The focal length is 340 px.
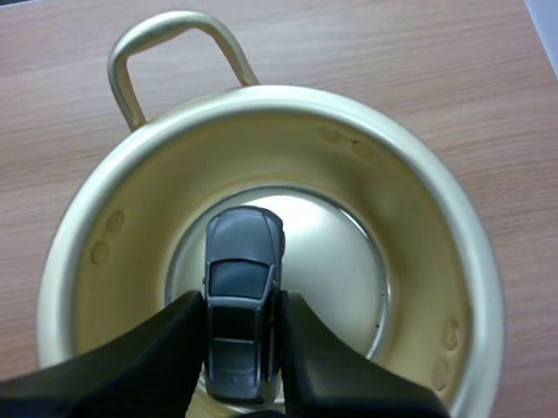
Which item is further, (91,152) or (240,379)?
(91,152)

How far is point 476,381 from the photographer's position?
0.355ft

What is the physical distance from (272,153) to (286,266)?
6.2 cm

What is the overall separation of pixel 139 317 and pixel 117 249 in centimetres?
3.9

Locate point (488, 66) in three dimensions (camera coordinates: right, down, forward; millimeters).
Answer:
(132, -93, 213)

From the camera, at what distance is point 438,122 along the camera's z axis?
0.206 metres

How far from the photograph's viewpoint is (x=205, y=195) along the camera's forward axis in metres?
0.185

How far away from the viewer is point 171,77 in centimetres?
22.3

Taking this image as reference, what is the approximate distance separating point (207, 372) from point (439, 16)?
0.827 feet

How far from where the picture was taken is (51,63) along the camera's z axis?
0.231 meters

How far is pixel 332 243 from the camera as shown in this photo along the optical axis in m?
0.187

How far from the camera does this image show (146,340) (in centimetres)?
7.7

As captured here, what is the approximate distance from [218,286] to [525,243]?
176 mm

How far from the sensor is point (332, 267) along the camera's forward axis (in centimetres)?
18.4

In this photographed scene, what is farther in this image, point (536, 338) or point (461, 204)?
point (536, 338)

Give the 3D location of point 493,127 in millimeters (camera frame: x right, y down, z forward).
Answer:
(129, -52, 203)

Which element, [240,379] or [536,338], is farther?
[536,338]

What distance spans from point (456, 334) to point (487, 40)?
19.8cm

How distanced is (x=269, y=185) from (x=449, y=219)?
101 mm

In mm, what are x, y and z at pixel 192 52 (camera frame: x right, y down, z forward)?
(-60, -108, 227)

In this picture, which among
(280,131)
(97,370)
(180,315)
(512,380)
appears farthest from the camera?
(512,380)

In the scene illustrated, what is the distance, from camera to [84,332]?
0.128 m

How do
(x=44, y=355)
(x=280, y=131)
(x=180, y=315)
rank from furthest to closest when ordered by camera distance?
1. (x=280, y=131)
2. (x=44, y=355)
3. (x=180, y=315)
